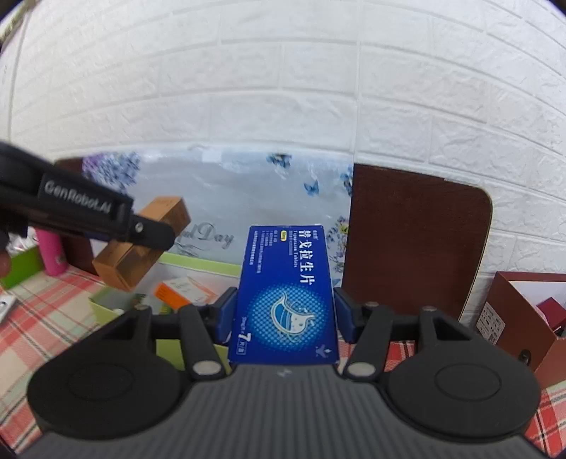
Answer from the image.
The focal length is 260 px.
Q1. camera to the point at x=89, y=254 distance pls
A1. Measured from the camera, the point at x=89, y=254 is 44.8 cm away.

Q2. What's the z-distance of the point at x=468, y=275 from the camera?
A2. Measured from the camera, the point at x=468, y=275 is 31.1 cm away.

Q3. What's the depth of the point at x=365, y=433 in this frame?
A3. From the lens, the point at x=365, y=433 is about 3.6 cm away.

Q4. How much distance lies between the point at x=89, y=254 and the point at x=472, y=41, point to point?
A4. Between the point at x=89, y=254 and the point at x=472, y=41, the distance is 78.7 cm.

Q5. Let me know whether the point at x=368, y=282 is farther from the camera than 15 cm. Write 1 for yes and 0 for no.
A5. 1

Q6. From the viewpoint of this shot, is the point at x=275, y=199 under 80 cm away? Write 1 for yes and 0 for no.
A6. 1

